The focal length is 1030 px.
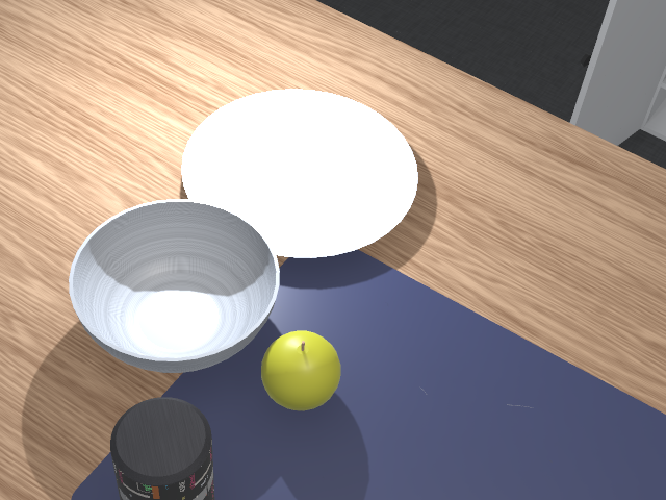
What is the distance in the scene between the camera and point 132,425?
2.236 ft

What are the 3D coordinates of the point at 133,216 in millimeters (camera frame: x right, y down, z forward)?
(-171, -29, 888)

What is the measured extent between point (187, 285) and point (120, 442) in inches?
9.97

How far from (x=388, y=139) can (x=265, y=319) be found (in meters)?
0.28

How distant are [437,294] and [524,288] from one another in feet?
0.28

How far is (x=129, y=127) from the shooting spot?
3.416 feet

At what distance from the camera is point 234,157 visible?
39.87 inches

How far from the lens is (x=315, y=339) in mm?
817

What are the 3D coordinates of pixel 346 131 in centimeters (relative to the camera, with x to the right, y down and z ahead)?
(1.3, -12.0, 104.3)

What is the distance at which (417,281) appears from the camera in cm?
93.4

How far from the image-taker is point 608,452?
0.83m

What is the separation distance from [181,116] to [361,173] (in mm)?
198

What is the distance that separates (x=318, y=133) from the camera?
1.04m

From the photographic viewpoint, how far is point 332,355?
2.673ft

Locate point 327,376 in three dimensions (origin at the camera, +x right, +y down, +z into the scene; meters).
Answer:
(-0.004, 0.099, 0.804)

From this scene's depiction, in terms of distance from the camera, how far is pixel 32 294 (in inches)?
35.40

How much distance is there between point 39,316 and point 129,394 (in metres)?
0.11
